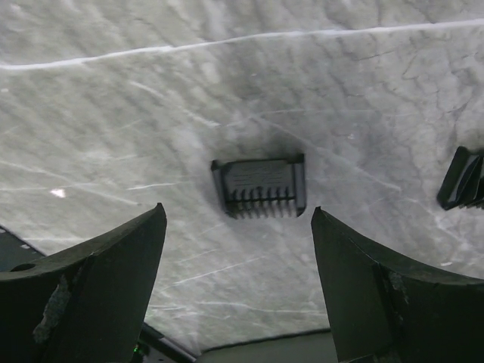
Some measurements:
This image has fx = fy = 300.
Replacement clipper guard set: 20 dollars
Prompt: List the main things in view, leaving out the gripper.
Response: Two black comb attachments, marbled grey surface

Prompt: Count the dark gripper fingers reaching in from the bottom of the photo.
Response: There are two gripper fingers.

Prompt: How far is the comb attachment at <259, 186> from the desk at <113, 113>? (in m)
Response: ~0.084 m

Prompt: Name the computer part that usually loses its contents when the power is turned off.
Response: RAM

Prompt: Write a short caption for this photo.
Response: Black comb attachments on grey marble

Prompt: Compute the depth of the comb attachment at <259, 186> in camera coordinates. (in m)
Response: ~0.163 m

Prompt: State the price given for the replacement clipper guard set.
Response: 20 dollars

